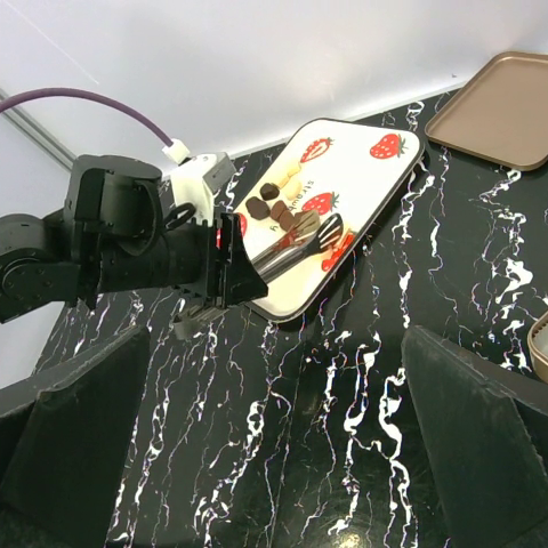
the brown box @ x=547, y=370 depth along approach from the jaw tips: 10.7 cm.
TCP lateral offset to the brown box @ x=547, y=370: Right: 23.7 cm.
